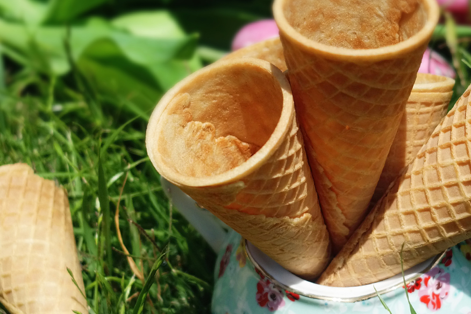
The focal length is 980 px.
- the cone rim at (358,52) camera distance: 29.0 cm
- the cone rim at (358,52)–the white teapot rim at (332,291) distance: 9.2 cm
